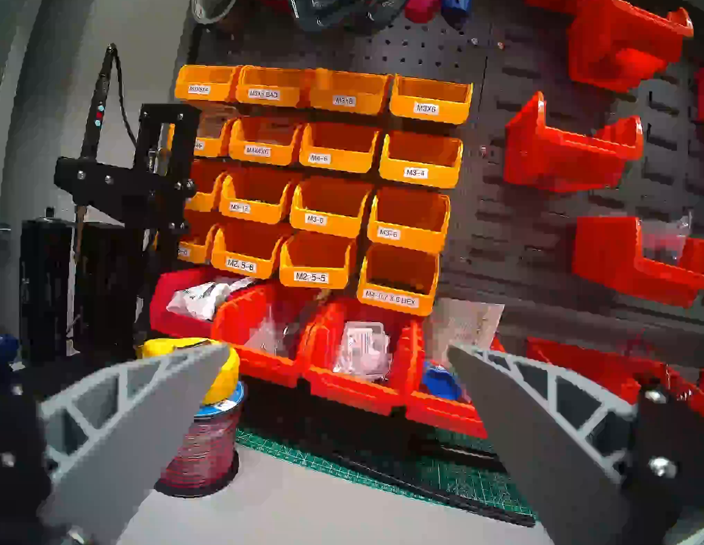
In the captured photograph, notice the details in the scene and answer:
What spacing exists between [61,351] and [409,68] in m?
0.62

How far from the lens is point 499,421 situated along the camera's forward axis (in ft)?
0.28

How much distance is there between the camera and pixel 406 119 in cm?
45.8

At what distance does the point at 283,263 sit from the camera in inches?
16.90

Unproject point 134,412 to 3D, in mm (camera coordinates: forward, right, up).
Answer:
(66, -46, -30)

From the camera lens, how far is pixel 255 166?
47.8 centimetres

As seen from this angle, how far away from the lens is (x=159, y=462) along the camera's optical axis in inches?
2.98

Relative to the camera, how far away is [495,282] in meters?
0.46

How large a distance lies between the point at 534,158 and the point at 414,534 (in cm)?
36.9

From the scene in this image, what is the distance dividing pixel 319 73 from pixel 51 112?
2.664 ft

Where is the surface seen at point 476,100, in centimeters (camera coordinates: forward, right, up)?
(43.6, 17.2, 23.3)

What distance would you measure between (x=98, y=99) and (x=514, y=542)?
0.61 metres

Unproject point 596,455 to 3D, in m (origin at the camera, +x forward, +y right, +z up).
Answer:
(0.056, 0.046, -0.034)

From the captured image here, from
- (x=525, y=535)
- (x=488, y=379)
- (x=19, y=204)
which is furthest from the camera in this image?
(x=19, y=204)

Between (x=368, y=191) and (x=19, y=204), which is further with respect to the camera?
(x=19, y=204)

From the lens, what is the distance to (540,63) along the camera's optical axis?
16.23 inches

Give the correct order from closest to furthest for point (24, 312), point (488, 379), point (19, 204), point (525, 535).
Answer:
point (488, 379)
point (525, 535)
point (24, 312)
point (19, 204)

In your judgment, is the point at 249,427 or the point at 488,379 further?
the point at 249,427

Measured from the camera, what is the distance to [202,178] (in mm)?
462

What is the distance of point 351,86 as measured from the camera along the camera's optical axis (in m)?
0.42

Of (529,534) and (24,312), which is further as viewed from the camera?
(24,312)

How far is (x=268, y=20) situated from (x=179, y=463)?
600mm

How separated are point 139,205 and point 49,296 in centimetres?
18.0
